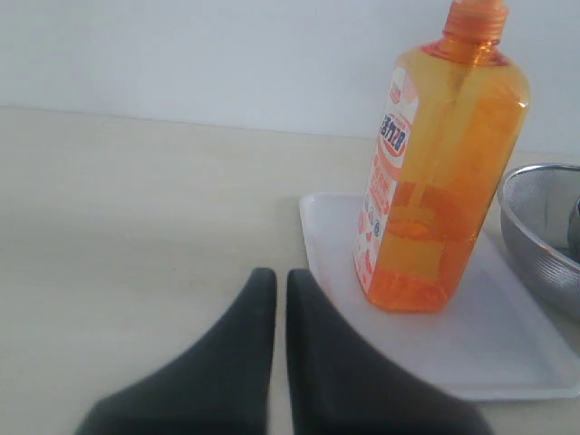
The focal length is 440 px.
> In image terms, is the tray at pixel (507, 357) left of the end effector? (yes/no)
no
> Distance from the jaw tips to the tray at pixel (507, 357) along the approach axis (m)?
about 0.175 m
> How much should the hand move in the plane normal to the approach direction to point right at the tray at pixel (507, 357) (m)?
right: 0.164 m, then down: 0.161 m
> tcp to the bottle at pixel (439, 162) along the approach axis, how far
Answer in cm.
about 17.9 cm
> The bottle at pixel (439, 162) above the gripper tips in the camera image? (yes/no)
yes
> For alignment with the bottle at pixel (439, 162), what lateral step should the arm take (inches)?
right: 3.8 in
